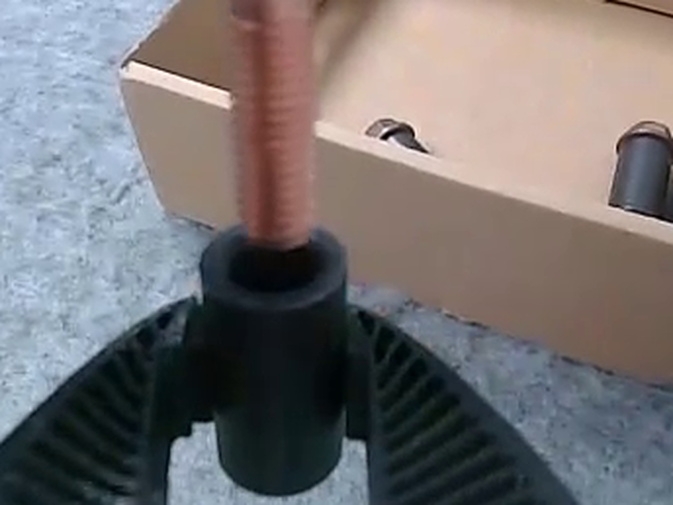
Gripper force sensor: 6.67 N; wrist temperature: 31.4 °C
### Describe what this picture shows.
A dark gripper holds a black hollow cylinder below a reddish ribbed rod, with an open cardboard box containing dark metal-looking parts behind it on a grey surface.

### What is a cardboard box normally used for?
A cardboard box is normally used for storing or carrying things.

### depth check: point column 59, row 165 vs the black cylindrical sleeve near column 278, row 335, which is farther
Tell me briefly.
Point column 59, row 165 is the more distant one.

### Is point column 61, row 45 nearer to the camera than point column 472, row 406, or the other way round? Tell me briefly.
Point column 472, row 406 is closest.

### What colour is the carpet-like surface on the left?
The surface is a mottled light grey.

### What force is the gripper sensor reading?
6.67 N

